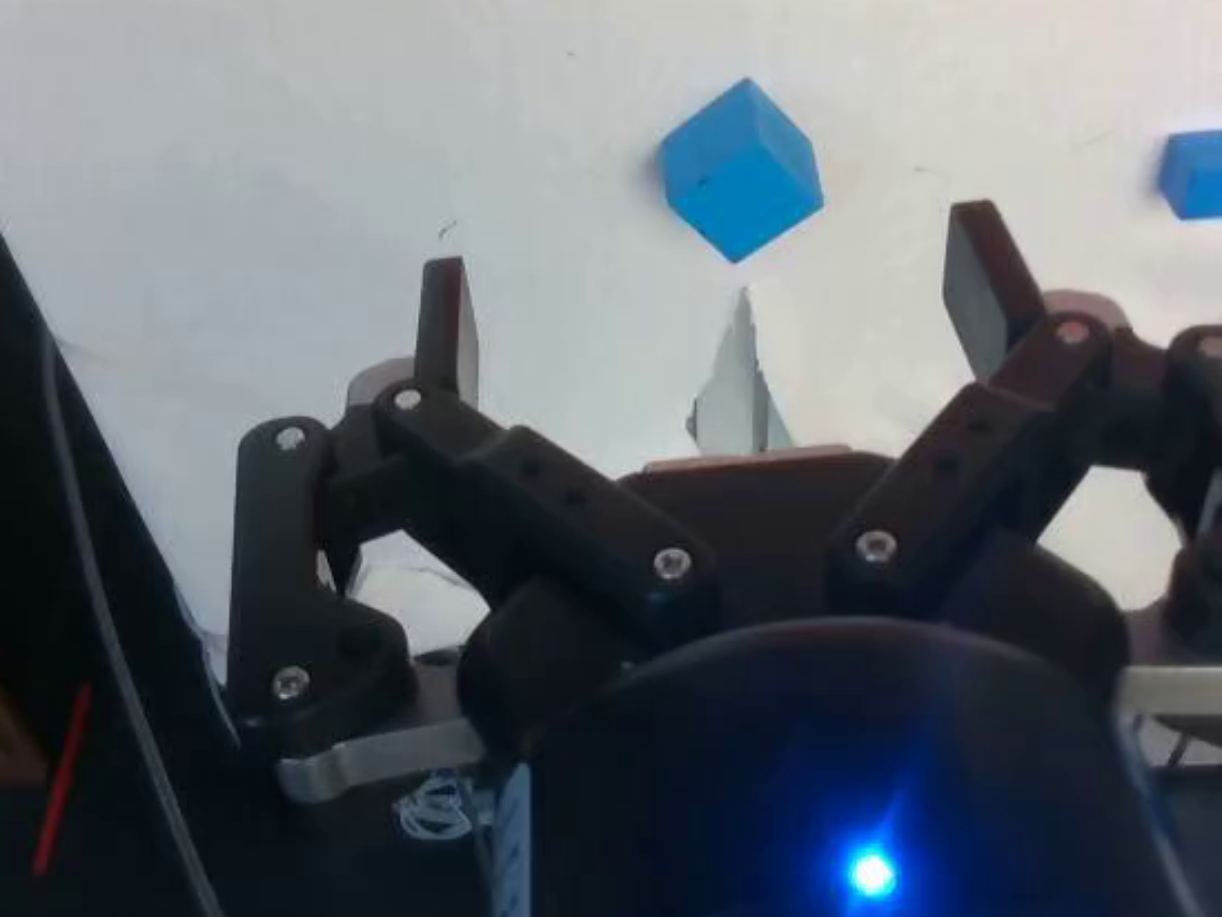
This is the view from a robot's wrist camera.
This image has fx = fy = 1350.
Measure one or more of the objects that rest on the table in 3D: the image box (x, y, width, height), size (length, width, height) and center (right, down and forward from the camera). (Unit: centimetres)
- blue cube: [661, 80, 163, 183]; [5.3, 5.1, 5.3]; [5.8, -13.2, 60.6] cm

